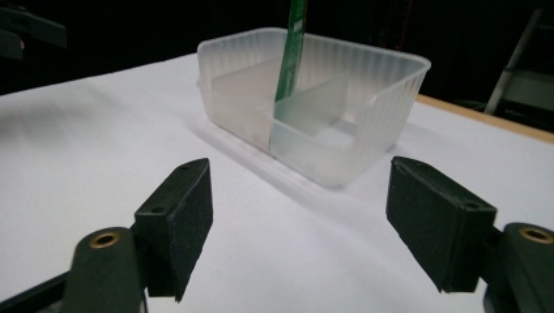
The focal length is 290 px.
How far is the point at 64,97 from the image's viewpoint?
431 mm

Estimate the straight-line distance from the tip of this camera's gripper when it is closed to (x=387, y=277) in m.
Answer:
0.129

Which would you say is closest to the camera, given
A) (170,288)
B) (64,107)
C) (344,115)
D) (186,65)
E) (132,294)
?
(132,294)

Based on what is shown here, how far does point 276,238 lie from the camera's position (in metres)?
0.221

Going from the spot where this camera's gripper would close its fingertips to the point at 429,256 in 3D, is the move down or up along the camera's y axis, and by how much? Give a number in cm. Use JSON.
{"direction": "down", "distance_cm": 2.1}

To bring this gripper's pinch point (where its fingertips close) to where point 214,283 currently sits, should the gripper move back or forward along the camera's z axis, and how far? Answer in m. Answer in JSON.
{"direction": "forward", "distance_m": 0.078}

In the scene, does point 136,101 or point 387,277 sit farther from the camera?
point 136,101

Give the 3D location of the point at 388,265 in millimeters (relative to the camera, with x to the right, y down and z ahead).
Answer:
(79, 77, 200)

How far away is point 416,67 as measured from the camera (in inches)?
11.01

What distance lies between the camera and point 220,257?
0.207m

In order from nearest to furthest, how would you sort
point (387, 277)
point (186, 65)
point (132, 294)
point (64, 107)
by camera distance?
1. point (132, 294)
2. point (387, 277)
3. point (64, 107)
4. point (186, 65)

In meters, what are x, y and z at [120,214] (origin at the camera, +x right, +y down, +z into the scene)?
(-0.132, 0.050, 0.240)

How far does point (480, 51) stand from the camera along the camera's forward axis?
5.480 feet

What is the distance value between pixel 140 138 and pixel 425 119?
35.8 cm

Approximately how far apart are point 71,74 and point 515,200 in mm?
1458

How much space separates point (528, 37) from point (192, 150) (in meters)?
1.594

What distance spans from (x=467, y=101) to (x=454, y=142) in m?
1.936

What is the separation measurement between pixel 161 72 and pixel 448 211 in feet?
1.781

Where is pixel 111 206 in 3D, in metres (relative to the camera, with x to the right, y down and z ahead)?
(-0.144, 0.044, 0.248)

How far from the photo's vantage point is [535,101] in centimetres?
132.5

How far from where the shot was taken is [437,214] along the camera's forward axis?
74 mm

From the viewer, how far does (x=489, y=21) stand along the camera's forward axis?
62.04 inches

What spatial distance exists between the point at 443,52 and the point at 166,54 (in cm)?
144.7

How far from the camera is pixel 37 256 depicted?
0.207m

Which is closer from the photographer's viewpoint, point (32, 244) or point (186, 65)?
point (32, 244)

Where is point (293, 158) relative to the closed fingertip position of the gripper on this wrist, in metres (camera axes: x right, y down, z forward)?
(0.007, -0.004, 0.163)

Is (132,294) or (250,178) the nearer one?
(132,294)
